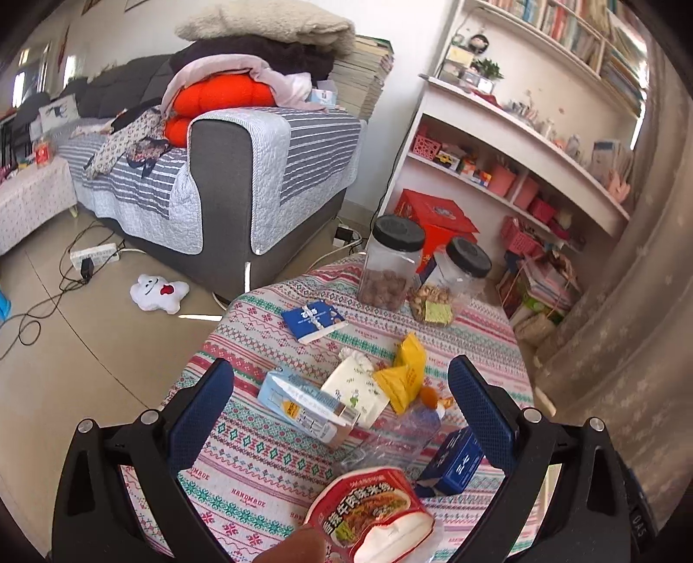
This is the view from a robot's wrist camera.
Of the surface at x=193, y=482 and the surface at x=196, y=314, the one with the larger depth is the surface at x=196, y=314.
Of the surface at x=338, y=341 and the surface at x=357, y=188, the one with the larger depth is the surface at x=357, y=188.
Of the surface at x=327, y=349 and the surface at x=334, y=486, the one with the larger depth is the surface at x=327, y=349.
By my estimate, the surface at x=371, y=334 is 454 mm from the camera.
The distance separating the surface at x=193, y=482 and the surface at x=371, y=334 is roughly 359 mm.
From the surface at x=334, y=486 to the surface at x=196, y=314 it is 618 mm.
